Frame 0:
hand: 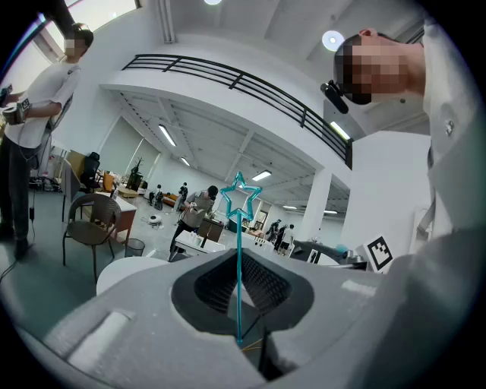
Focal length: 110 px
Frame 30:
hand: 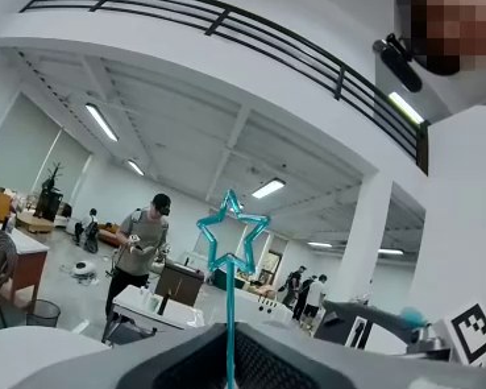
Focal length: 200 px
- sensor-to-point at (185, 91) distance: 2.27 m
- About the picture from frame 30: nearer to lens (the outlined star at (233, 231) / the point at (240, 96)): The point at (240, 96)
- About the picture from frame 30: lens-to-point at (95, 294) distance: 2.28 m
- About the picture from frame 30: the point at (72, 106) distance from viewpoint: 3.30 m
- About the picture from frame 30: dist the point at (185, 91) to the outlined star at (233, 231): 3.48 m
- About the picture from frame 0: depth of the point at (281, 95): 1.86 m
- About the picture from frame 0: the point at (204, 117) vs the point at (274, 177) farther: The point at (274, 177)
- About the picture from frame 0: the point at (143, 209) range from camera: 3.33 m
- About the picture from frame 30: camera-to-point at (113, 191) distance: 4.46 m
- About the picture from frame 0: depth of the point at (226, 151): 3.39 m
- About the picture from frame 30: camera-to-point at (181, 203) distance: 4.99 m
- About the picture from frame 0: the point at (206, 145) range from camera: 3.41 m
